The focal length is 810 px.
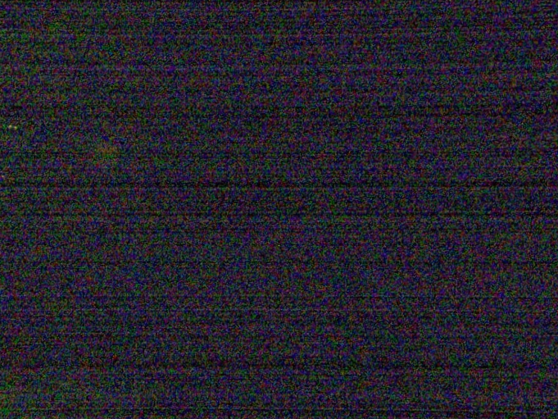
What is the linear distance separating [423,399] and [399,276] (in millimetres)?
934

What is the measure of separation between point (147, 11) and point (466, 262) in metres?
2.65

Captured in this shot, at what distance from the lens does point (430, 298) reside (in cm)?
613

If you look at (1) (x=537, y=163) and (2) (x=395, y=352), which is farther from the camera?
(2) (x=395, y=352)

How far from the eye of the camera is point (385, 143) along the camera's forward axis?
722cm

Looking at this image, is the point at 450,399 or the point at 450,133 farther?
the point at 450,133

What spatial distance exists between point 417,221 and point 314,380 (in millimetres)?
1561

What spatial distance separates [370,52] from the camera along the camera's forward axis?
6.68m

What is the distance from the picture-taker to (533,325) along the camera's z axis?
202 inches

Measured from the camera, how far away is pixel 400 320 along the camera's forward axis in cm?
734

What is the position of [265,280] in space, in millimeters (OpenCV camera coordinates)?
(-86, 381, 4505)

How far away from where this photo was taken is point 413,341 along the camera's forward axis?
663 centimetres

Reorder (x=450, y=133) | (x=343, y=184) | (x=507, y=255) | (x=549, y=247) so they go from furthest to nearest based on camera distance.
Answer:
(x=343, y=184) > (x=450, y=133) > (x=507, y=255) > (x=549, y=247)

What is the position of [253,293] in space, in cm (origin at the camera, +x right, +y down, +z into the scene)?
(-15, 44, 440)

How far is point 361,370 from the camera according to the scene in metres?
5.39

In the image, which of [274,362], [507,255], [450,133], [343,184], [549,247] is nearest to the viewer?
[549,247]

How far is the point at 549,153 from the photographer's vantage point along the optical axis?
5.84 m

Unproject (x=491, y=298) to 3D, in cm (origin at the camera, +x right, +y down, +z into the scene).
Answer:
(165, 67, 656)

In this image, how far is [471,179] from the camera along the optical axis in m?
5.25

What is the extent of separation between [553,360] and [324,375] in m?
1.50

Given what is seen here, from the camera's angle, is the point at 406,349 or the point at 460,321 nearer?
the point at 460,321

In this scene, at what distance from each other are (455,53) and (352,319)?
212 cm

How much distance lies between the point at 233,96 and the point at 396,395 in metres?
2.70
